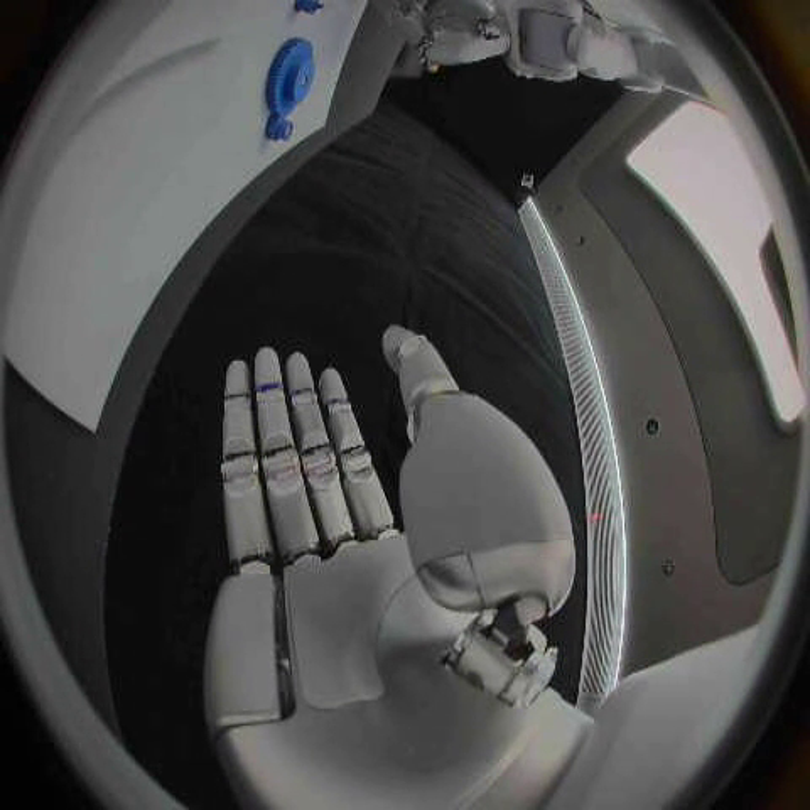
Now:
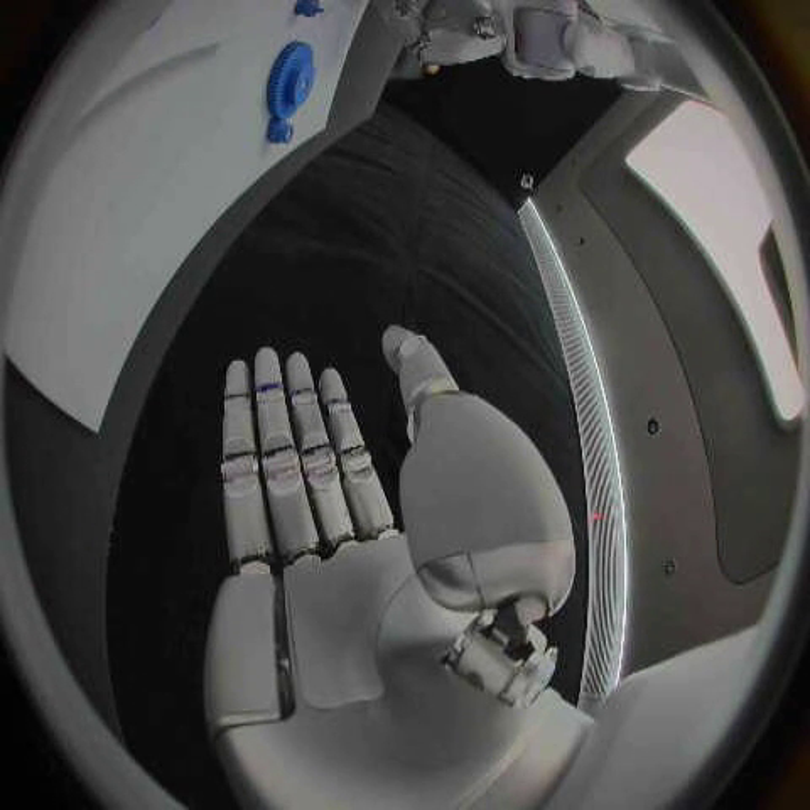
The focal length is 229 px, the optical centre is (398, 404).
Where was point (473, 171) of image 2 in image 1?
[473, 170]
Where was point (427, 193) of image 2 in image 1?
[427, 192]
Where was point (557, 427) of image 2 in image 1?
[557, 427]
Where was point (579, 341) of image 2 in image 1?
[579, 341]
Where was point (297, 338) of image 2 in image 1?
[297, 338]
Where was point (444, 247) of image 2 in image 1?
[444, 246]
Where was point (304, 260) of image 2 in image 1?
[304, 259]
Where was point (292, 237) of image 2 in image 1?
[292, 235]
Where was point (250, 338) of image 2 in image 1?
[250, 338]
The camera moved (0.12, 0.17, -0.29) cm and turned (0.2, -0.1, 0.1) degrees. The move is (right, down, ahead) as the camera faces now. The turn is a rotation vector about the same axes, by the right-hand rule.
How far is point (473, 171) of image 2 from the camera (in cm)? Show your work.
In image 1: (473, 170)
Lens distortion: too large to triangulate
Depth by eye ≈ 195.8 cm
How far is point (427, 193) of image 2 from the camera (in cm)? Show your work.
In image 1: (427, 192)
Lens distortion: too large to triangulate
Depth by eye ≈ 128.3 cm
